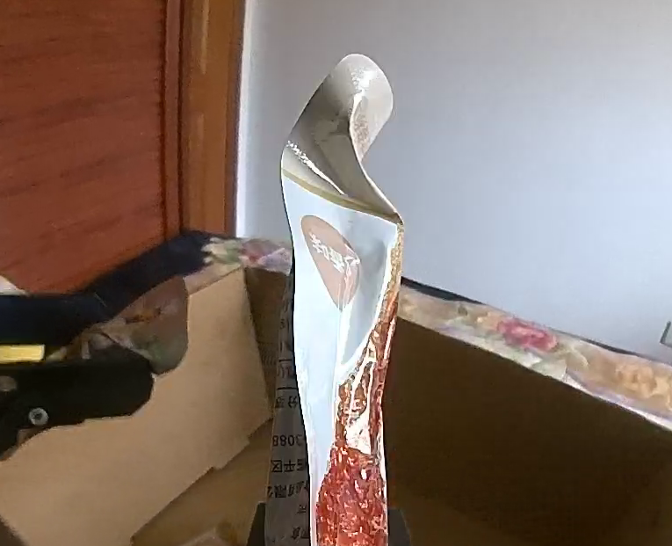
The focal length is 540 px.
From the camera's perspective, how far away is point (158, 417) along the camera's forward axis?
30.6 centimetres

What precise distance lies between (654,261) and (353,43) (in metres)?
1.291

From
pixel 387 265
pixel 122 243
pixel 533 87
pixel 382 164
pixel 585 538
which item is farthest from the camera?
pixel 382 164

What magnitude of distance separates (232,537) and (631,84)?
1.736 m

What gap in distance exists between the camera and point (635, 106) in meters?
1.491

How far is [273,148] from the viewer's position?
85.79 inches

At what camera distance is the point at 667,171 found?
4.925 feet

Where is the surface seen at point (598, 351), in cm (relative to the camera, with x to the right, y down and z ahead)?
(55.6, 14.5, 104.3)

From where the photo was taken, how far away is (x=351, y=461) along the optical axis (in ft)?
0.277

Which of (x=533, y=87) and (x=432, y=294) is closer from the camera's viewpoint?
(x=432, y=294)

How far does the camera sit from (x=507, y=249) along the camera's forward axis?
186.0 centimetres

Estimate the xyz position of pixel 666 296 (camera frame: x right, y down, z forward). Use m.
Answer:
(1.129, 0.031, 1.614)

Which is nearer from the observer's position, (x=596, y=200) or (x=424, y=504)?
(x=424, y=504)

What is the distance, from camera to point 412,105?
185.6 centimetres

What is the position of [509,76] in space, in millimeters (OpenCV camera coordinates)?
(567, -671, 1661)

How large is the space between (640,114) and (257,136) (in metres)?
1.453

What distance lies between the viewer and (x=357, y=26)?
1845 mm

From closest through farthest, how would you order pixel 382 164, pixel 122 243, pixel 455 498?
pixel 455 498
pixel 122 243
pixel 382 164

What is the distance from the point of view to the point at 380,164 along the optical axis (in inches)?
78.22

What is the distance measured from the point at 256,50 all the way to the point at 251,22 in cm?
12.5

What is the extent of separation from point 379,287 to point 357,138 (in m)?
0.030

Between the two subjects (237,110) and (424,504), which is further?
(237,110)

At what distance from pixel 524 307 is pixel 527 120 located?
670 millimetres
